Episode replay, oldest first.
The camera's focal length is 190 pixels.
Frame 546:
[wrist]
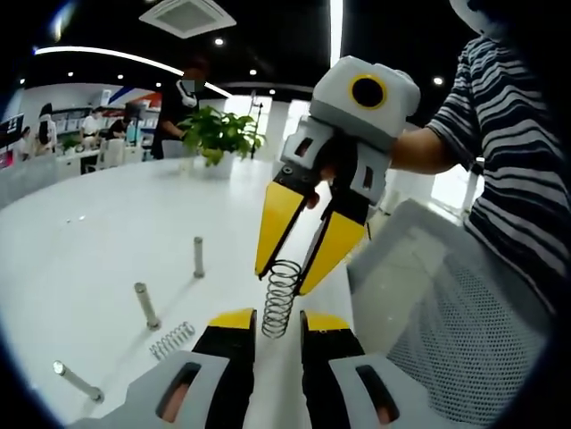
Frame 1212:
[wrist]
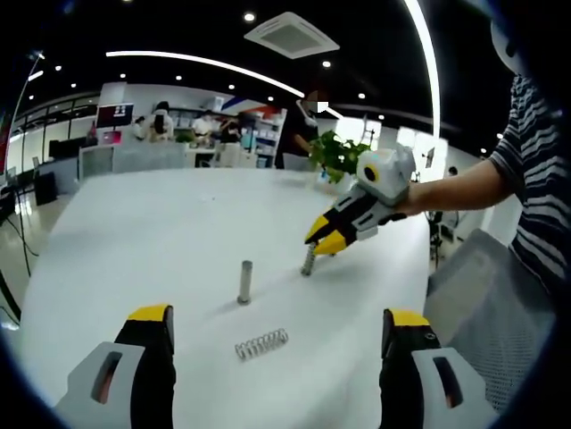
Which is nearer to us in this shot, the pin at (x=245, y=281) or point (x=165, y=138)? The pin at (x=245, y=281).
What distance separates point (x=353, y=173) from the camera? Around 87.7 cm.
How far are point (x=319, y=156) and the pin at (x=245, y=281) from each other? Around 86.9 cm.
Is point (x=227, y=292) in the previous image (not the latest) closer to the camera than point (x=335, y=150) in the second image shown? Yes.
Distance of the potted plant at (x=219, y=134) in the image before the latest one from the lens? Around 70.7 cm.
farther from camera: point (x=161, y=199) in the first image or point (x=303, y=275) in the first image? Point (x=161, y=199) in the first image.
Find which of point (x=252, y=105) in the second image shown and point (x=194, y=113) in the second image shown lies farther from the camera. Point (x=252, y=105) in the second image shown.
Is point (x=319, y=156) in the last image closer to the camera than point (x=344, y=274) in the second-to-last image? No.
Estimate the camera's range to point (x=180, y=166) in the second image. Around 100.3 cm.
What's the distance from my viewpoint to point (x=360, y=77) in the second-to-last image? Around 9.6 cm.
